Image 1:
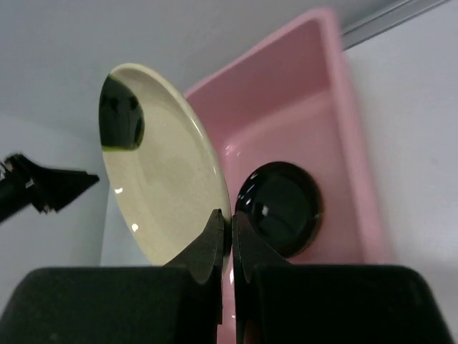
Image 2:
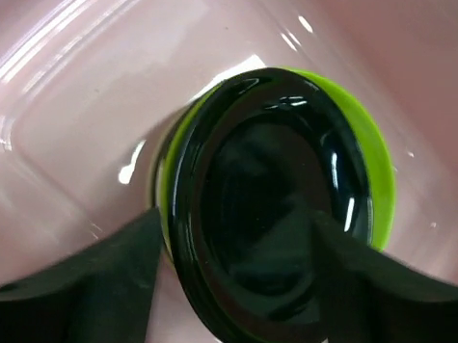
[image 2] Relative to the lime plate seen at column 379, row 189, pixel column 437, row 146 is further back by 7.0 cm.
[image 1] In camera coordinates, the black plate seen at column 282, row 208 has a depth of 42.2 cm.
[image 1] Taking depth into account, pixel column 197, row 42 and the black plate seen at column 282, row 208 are 33.4 cm apart.
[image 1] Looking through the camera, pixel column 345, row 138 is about 28.7 cm away.
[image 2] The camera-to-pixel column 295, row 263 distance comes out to 21.3 cm.
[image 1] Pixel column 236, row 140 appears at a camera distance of 55.9 cm.
